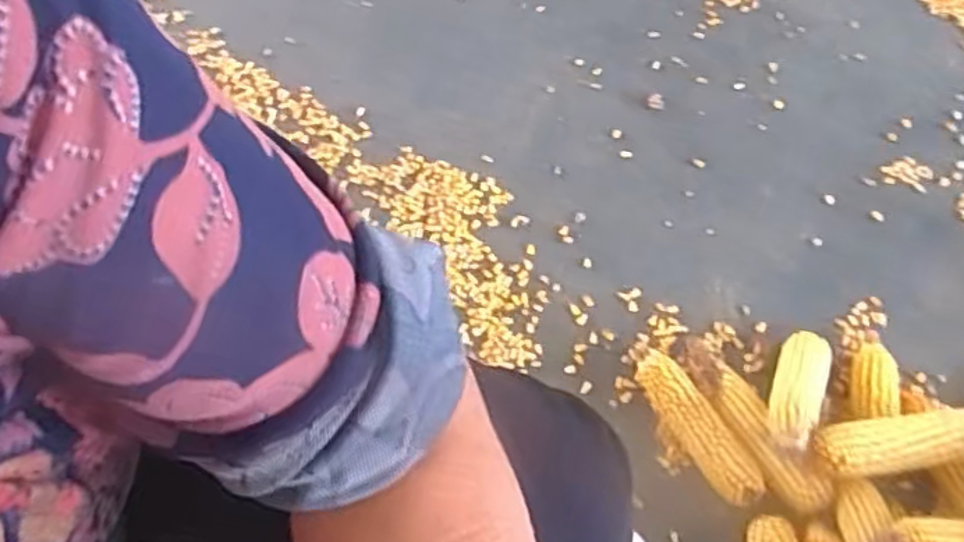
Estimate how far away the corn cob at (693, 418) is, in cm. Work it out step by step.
Opposite edges: (640, 358), (750, 507)
True span ≈ 18.7 cm
Span in the image = √((750 − 640)² + (507 − 358)²) = 185 px
Focal length ≈ 780 px
Depth = focal length × true span / span in the image = 780 × 18.7 / 185 = 78.8 cm
